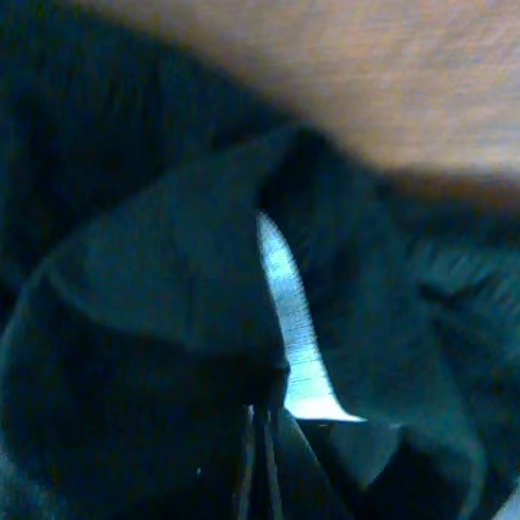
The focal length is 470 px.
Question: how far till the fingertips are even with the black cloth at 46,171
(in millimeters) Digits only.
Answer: 100

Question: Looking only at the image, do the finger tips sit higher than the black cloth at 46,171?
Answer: no

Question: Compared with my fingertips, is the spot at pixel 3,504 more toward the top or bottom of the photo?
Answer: bottom

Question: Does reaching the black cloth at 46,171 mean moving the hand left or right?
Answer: left

